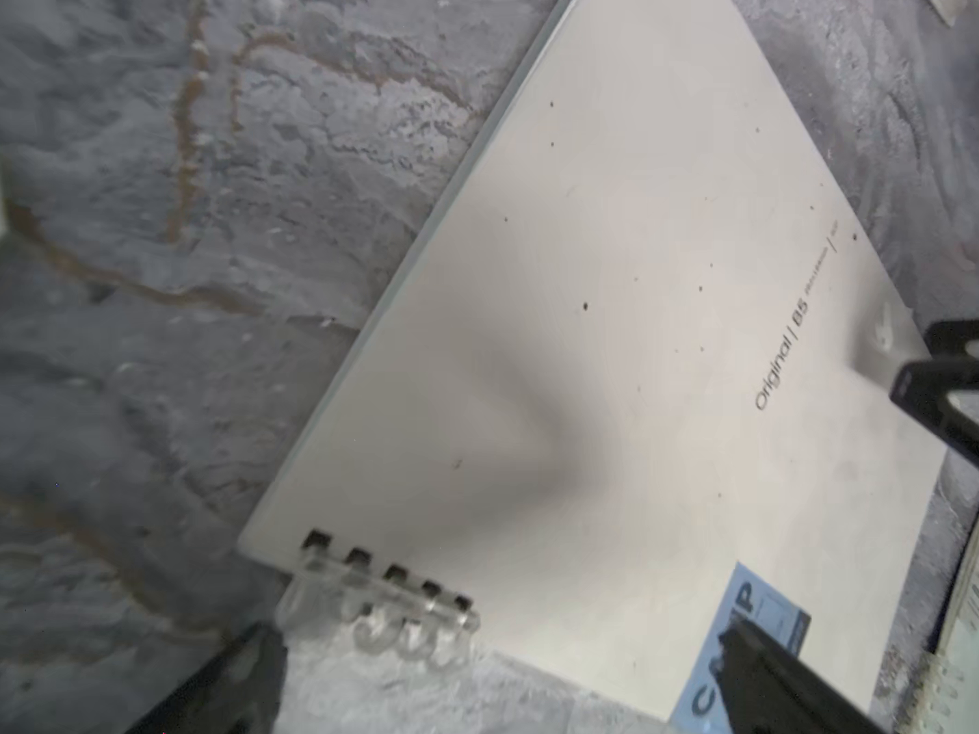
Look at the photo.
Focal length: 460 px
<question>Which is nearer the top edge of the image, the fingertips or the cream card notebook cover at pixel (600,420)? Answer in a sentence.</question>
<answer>The cream card notebook cover at pixel (600,420) is closer to the top edge than the fingertips.</answer>
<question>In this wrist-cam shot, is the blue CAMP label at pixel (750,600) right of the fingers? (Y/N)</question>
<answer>Y</answer>
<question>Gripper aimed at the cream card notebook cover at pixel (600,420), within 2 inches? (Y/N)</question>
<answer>Y</answer>
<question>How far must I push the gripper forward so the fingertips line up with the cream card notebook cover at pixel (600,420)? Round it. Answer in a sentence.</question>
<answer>The remaining forward travel before the fingers are even with the cream card notebook cover at pixel (600,420) is 5 centimetres.</answer>
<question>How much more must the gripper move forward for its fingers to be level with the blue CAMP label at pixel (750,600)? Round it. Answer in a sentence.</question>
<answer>The approach-axis offset between the TCP and the blue CAMP label at pixel (750,600) is 6 centimetres.</answer>
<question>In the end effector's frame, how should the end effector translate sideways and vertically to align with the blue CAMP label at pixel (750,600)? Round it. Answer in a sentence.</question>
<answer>To line the gripper up with the blue CAMP label at pixel (750,600) in its own frame, it should move 9 centimetres to the right and 6 centimetres down.</answer>
